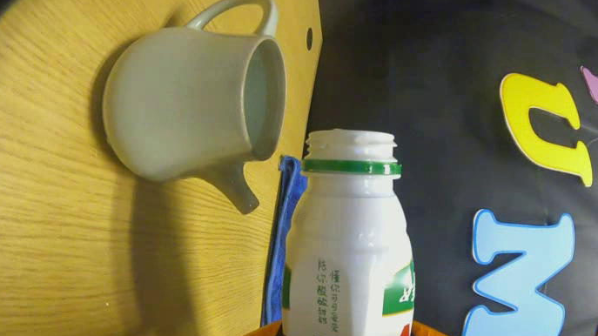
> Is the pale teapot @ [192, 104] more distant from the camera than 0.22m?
no
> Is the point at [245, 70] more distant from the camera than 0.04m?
yes
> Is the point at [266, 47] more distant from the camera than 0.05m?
yes
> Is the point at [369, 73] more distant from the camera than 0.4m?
yes
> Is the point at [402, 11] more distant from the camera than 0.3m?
yes
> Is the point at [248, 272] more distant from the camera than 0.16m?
yes
